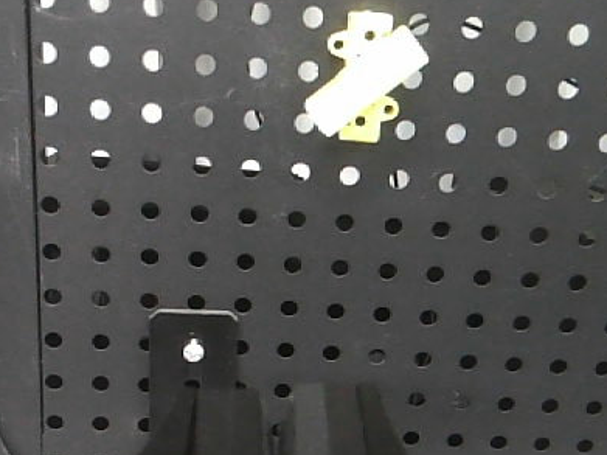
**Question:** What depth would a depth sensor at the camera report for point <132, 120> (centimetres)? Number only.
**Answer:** 23.7

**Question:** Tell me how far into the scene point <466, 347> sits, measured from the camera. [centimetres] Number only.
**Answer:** 26.6

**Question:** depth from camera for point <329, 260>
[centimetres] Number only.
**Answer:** 25.4

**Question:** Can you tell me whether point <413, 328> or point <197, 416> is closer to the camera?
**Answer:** point <197, 416>

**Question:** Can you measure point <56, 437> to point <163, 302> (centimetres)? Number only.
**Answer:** 6.5

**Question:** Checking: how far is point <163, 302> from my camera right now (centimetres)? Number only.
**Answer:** 25.6

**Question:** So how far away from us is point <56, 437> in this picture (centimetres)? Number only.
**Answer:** 26.8

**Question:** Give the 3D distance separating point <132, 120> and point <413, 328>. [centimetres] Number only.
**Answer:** 11.6

